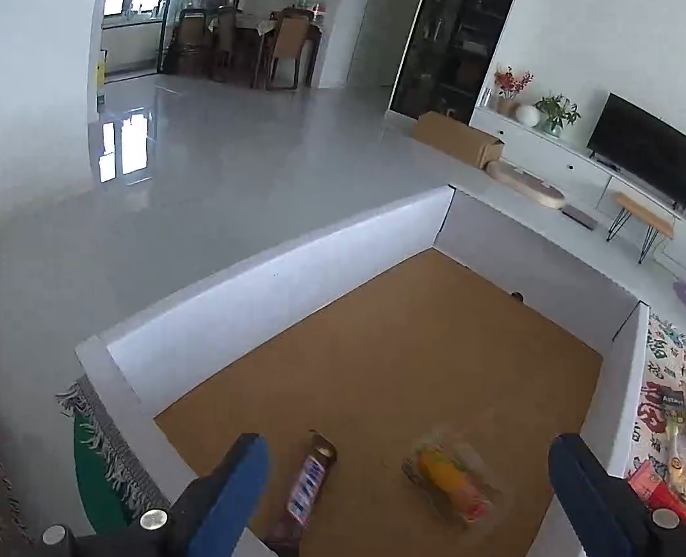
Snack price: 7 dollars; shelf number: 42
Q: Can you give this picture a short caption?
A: Two wrapped items lie in a shallow white-walled box on a living room floor.
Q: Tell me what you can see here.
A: I can see my two gripper fingers above a brown-bottomed, white-sided enclosure holding two wrapped items, with a shiny tiled floor, a TV on a white cabinet and a dining table with chairs beyond it.
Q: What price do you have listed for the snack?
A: The snack is listed at 7 dollars.
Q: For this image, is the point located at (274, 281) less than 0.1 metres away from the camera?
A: nope
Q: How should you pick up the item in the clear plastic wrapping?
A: Close the gripper gently around the solid part inside, so that you don't crush it or just grab loose plastic.
